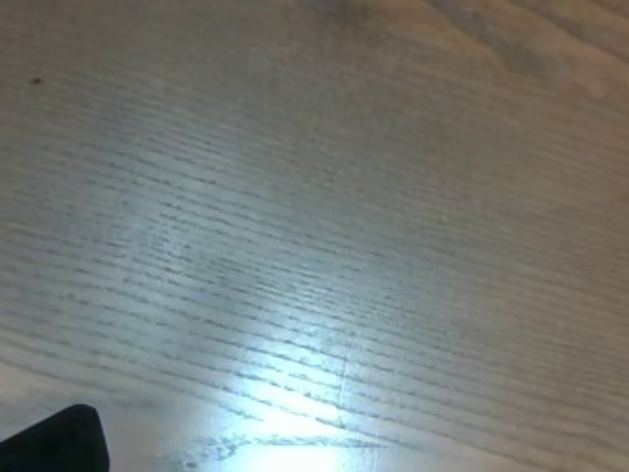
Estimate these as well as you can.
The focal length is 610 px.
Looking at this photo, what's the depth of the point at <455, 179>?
25.0cm
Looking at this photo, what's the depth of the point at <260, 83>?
24.2cm
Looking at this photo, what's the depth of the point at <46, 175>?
25.7cm
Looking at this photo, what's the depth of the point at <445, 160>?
24.7cm
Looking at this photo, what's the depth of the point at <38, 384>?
28.7cm
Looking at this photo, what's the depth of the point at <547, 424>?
28.5cm
